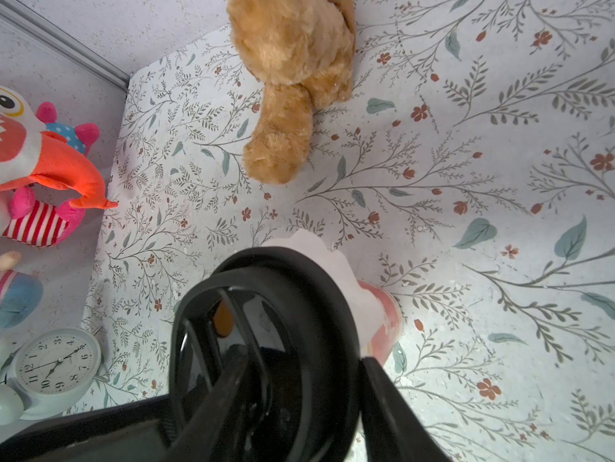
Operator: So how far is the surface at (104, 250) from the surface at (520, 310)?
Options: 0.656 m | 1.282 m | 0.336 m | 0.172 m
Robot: 0.656 m
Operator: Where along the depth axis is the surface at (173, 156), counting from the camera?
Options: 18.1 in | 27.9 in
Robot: 18.1 in
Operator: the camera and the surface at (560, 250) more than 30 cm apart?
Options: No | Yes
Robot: No
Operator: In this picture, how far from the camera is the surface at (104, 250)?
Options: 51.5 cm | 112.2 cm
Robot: 51.5 cm
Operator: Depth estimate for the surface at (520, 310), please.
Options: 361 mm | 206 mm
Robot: 206 mm
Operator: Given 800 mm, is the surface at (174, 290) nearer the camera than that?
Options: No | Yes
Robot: Yes
